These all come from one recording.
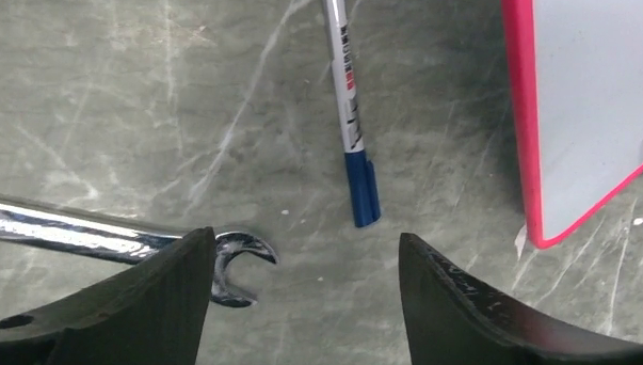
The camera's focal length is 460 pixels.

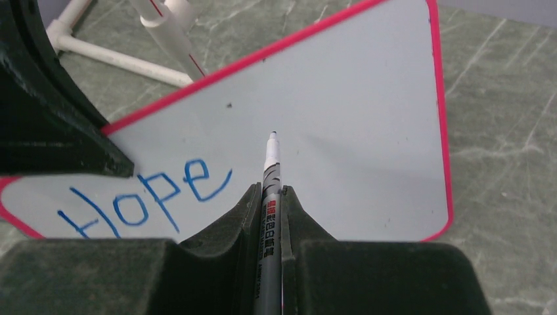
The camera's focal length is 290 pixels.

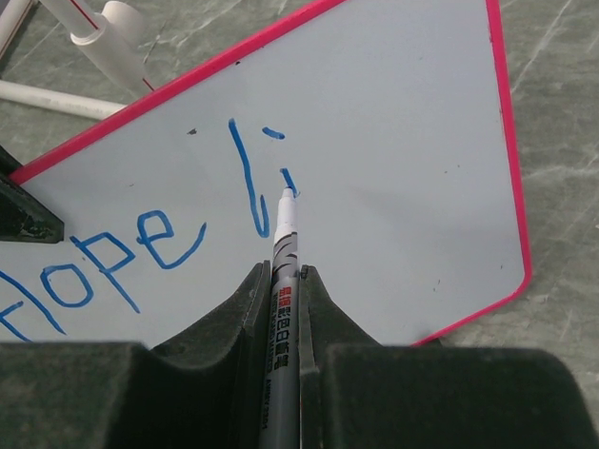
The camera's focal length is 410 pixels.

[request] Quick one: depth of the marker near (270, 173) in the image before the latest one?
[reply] 154 mm
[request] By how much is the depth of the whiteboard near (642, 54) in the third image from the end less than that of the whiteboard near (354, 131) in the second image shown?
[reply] 76 mm
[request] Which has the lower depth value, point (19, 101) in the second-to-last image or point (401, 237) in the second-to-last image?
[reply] Point (19, 101) in the second-to-last image
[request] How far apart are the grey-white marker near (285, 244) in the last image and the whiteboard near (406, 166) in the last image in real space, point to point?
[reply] 121 mm
